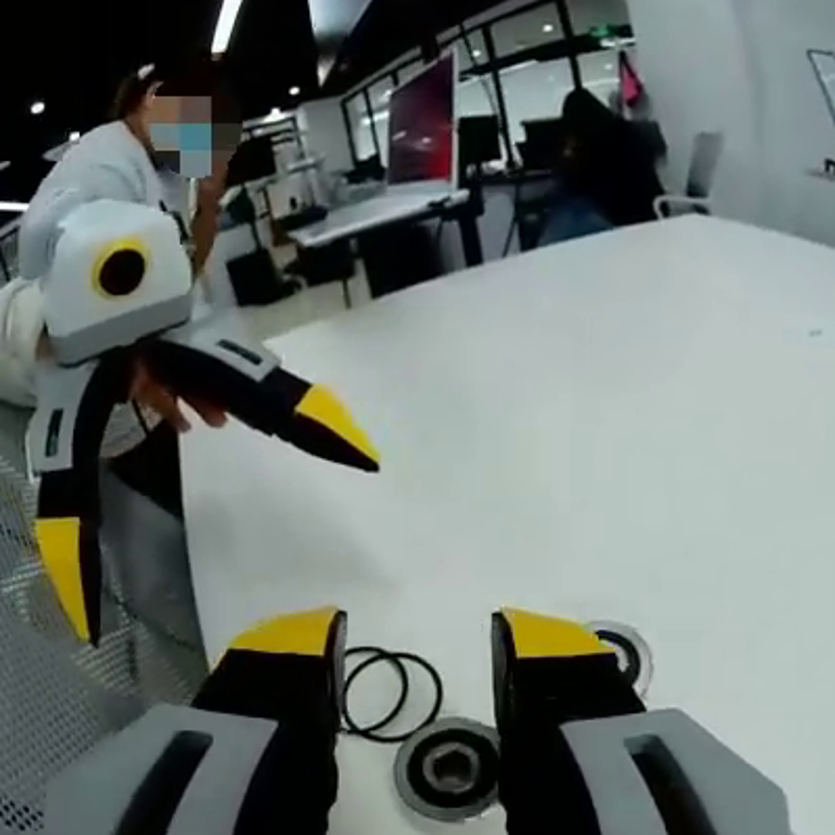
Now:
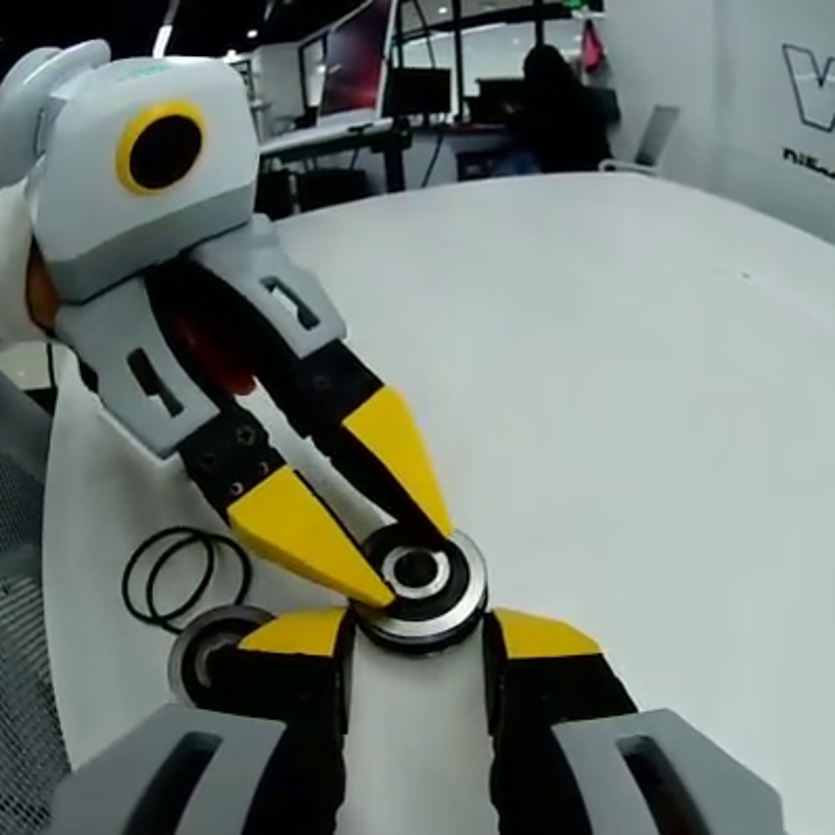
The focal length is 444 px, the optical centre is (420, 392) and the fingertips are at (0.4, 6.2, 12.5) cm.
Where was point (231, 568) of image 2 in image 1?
[424, 684]
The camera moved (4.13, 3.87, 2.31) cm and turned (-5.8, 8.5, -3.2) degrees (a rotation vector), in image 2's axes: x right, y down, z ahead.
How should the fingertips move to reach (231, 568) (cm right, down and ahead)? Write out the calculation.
Match in image 1: (424, 684)
Lens distortion: too large to triangulate
Estimated depth ≈ 14.3 cm
Right of the camera ≈ -6.9 cm
Down from the camera ≈ 6.5 cm
Offset = (right, down, depth) - fingertips = (-6.9, 6.5, 14.3) - (0.4, 6.2, 12.5) = (-7.3, 0.3, 1.8) cm
Between the fingers? no
